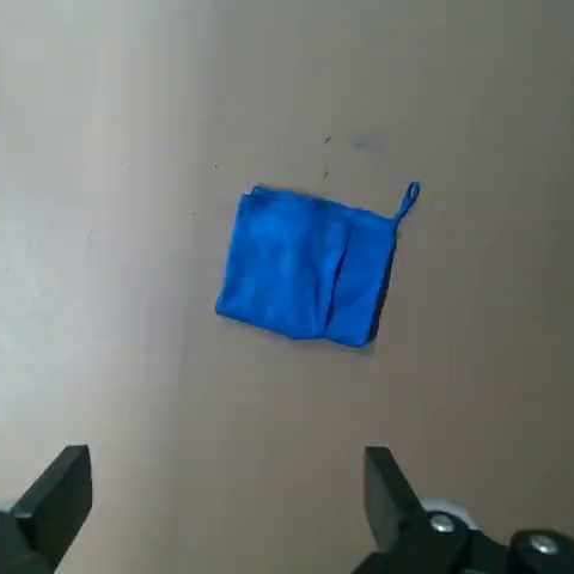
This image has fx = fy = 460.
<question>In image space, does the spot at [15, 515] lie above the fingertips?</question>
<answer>no</answer>
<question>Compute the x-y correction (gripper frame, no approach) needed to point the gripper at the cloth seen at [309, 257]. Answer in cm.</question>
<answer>right by 6.3 cm and up by 4.8 cm</answer>
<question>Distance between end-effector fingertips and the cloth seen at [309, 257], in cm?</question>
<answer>around 35.2 cm</answer>
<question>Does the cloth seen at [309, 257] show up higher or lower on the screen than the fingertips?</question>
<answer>higher</answer>
